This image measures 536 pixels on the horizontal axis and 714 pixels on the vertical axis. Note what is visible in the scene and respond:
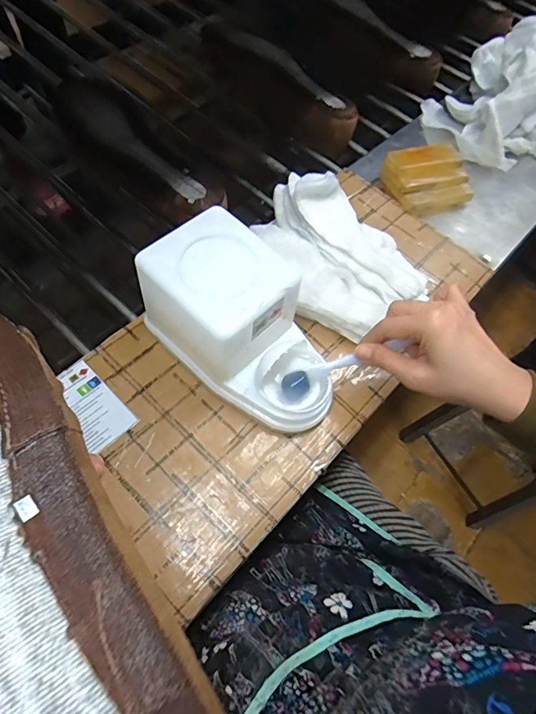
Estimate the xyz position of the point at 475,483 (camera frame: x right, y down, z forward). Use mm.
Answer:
(519, 317, 1103)

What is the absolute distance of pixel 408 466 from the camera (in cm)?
123.1

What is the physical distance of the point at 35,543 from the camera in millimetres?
137

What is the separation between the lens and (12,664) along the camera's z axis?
119 mm

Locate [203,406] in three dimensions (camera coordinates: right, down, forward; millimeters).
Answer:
(-60, 46, 409)

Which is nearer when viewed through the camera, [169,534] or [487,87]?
[169,534]

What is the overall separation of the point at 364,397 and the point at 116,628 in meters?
0.34

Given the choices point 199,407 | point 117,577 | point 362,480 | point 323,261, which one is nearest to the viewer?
point 117,577

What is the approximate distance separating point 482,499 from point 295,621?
908 millimetres

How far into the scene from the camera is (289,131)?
26.59 inches

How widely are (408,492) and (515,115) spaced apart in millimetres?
925

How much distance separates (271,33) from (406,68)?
0.889ft

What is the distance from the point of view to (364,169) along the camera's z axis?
621 mm

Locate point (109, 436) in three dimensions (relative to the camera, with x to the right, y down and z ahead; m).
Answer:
(-0.137, 0.069, 0.383)

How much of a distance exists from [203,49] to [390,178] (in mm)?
396

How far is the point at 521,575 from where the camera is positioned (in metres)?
1.14

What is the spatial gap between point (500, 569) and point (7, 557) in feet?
4.34

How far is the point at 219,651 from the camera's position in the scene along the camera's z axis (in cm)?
34.4

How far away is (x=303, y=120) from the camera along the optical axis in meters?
0.64

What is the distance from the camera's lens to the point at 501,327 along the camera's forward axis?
1.55 m

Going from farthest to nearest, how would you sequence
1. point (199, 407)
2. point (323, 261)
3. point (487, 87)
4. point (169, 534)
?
point (487, 87)
point (323, 261)
point (199, 407)
point (169, 534)

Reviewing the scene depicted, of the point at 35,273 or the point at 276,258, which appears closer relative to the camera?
the point at 276,258

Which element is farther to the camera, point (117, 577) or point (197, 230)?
point (197, 230)
